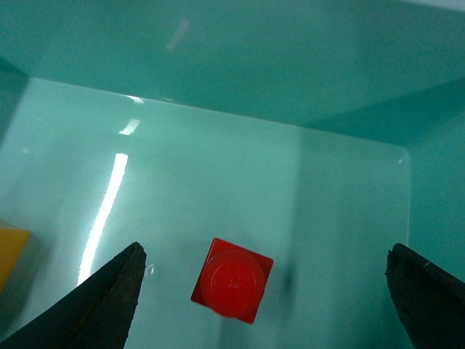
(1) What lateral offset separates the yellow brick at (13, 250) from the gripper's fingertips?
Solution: Left by 136 millimeters.
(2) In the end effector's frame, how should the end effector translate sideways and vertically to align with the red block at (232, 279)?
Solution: Left by 11 millimeters; down by 24 millimeters.
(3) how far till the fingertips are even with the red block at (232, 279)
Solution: 7 millimeters.
